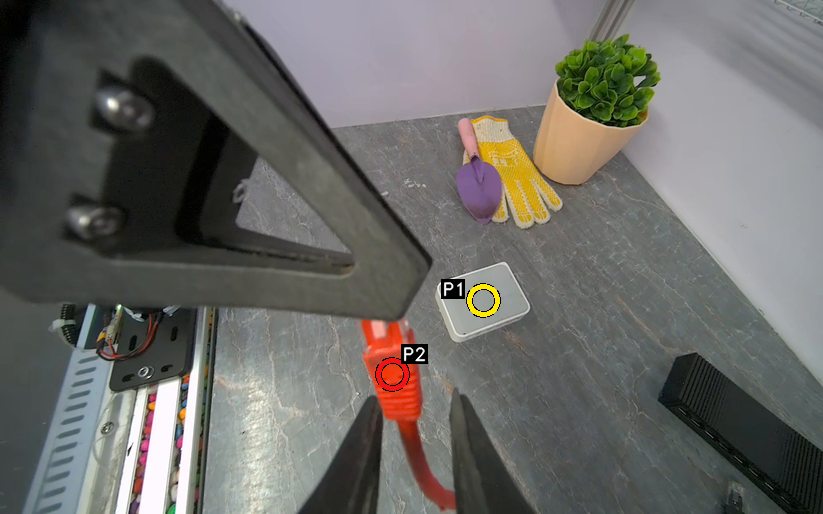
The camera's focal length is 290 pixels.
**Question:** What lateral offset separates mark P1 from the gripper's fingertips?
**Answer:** 8.7cm to the right

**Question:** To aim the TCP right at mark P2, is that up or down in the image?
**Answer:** Up

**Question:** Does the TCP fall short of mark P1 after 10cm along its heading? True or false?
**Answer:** True

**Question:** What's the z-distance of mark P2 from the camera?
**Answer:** 7.6cm

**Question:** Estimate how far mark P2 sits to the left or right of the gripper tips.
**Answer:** 0.5cm to the left

